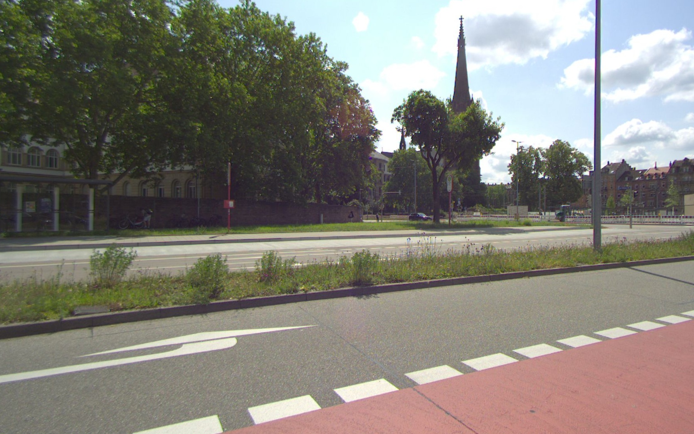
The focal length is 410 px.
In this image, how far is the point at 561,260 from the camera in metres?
9.55

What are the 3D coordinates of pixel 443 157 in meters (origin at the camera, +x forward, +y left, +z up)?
(34.52, -8.21, 4.88)

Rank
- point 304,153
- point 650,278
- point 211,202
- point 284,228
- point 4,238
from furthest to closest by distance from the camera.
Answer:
1. point 304,153
2. point 211,202
3. point 284,228
4. point 4,238
5. point 650,278

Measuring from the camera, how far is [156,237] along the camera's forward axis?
59.3 ft

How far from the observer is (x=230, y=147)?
36727 mm

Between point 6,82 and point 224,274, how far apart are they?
23.4m

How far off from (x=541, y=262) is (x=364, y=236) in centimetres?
1230

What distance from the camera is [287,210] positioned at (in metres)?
43.8

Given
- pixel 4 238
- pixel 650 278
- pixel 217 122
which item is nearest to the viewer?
pixel 650 278

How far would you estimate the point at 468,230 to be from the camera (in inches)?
1008

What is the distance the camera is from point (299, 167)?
45.0 m

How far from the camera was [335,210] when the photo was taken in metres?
52.7

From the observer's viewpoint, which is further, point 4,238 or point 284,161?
point 284,161

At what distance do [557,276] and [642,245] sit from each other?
21.3 ft

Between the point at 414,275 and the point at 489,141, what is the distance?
88.8 feet

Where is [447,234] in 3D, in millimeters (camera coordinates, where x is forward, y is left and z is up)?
(23209, -5772, -936)

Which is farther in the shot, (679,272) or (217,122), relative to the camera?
(217,122)

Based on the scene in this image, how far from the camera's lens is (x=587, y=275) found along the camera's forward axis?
28.2 feet

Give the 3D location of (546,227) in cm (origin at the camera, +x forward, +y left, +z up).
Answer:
(2804, -1392, -72)

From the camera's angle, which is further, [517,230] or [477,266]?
[517,230]

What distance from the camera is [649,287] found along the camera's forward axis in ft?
24.3

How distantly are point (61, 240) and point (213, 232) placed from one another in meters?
6.19

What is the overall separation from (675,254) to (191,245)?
16813 millimetres
